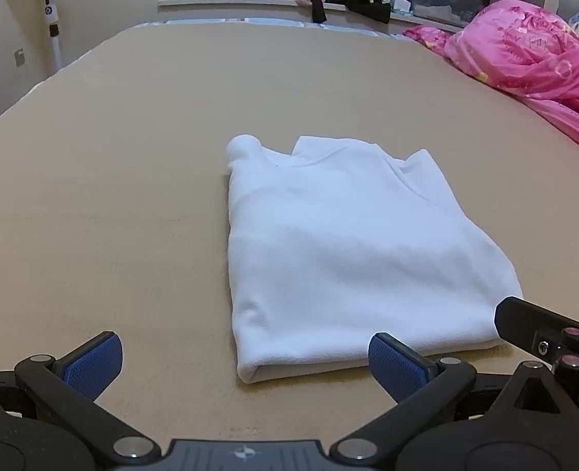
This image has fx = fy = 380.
Q1. Tell me how far into the scene the point at x=153, y=115 sits, measured from the camera. [meters]
A1. The estimated depth of the point at x=153, y=115 from the camera is 0.585 m.

Q2. depth from camera for the point at x=229, y=331
[meters]
A2. The point at x=229, y=331 lies at roughly 0.280 m from the camera.

Q3. Is the point at x=486, y=108 farther from the camera than the point at x=309, y=31? Yes or no?
A3. no

Q4. Depth reading at the point at x=40, y=61? [meters]
A4. The distance from the camera to the point at x=40, y=61 is 1.714 m.

Q5. Work out how far the point at x=213, y=235 is from the camera's viewpoint. [meters]
A5. By my estimate, the point at x=213, y=235 is 0.363 m from the camera.

Q6. From this vantage point, how far off is the point at x=6, y=186? [meters]
A6. The camera sees the point at x=6, y=186 at a depth of 0.402 m.

